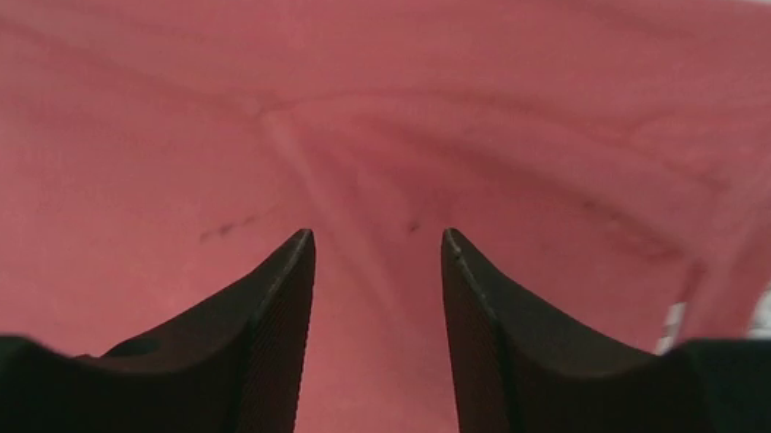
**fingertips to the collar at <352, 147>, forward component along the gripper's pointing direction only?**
Around 4.5 in

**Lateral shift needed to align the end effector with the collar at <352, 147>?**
Left 0.5 in

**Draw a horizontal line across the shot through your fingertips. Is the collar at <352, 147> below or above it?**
Above

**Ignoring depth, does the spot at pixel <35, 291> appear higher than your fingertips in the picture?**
No

